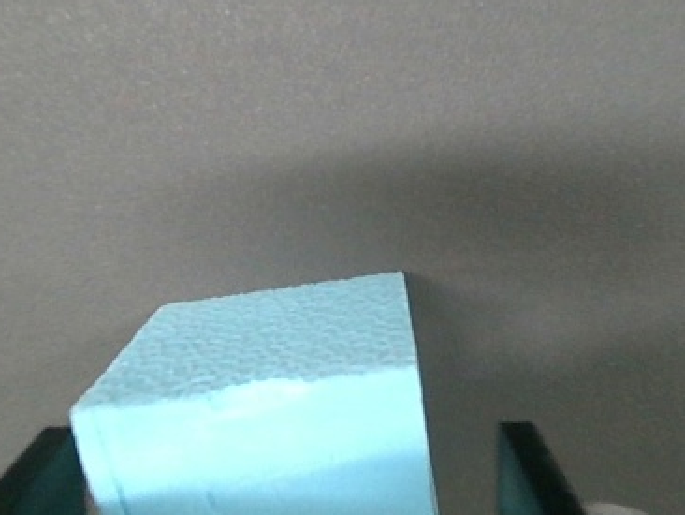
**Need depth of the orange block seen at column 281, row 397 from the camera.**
not visible

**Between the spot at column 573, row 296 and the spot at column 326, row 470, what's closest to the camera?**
the spot at column 326, row 470

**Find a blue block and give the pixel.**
column 268, row 474

